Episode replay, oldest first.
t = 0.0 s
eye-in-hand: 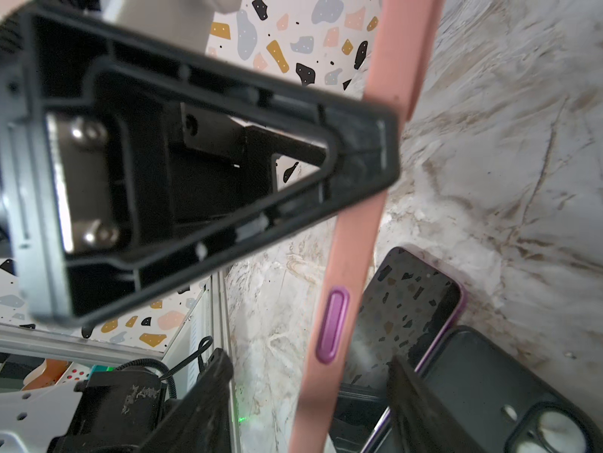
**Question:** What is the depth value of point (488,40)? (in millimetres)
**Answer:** 237 mm

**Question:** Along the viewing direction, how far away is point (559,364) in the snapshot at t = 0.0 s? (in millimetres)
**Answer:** 124 mm

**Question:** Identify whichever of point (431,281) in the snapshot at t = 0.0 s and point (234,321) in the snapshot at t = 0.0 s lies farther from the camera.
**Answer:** Point (234,321) in the snapshot at t = 0.0 s

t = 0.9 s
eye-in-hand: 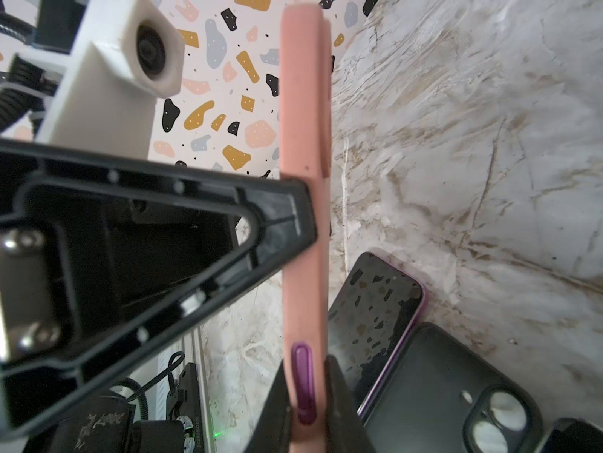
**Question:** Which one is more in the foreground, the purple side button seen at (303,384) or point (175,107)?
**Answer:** The purple side button seen at (303,384)

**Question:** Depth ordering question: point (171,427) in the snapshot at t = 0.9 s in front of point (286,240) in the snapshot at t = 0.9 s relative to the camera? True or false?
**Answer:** False

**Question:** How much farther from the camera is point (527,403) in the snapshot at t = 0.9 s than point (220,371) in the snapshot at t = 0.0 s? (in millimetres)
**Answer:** 41 mm

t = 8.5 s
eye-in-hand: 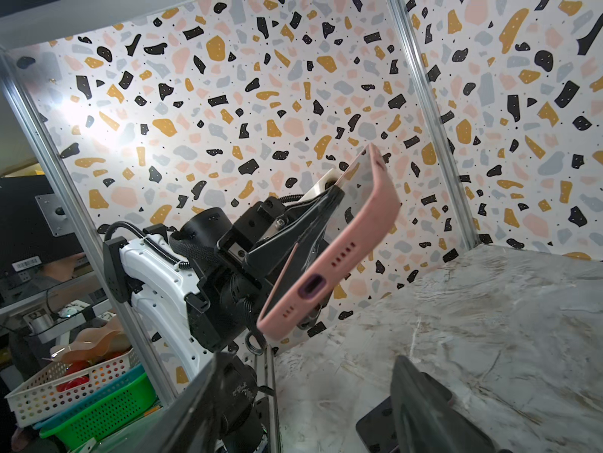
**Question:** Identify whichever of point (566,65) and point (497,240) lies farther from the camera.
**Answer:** Point (497,240)

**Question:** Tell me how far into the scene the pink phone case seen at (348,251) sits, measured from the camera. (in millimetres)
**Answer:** 80 mm

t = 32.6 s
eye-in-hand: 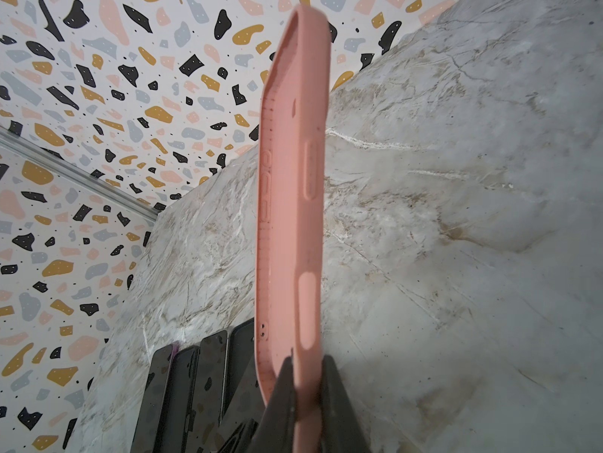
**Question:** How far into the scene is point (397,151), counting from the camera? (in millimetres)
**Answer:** 341 mm

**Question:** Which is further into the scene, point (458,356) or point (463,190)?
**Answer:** Point (463,190)

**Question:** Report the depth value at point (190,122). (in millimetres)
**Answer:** 645 mm

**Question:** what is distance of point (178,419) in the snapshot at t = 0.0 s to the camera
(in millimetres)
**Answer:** 66 mm

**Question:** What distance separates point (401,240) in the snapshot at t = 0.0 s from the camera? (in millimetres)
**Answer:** 225 mm

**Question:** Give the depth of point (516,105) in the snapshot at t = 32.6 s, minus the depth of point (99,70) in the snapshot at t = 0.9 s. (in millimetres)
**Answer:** 162 mm

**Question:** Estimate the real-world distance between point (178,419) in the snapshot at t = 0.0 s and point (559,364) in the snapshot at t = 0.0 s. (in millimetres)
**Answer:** 171 mm

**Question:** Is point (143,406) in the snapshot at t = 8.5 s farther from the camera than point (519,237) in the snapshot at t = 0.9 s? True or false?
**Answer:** True

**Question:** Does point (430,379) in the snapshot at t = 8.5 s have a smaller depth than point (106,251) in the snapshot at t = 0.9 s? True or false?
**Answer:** False

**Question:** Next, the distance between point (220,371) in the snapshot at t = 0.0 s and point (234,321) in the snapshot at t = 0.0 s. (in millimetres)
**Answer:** 355 mm

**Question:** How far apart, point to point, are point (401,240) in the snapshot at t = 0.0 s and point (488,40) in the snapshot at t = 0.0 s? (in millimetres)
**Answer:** 201 mm

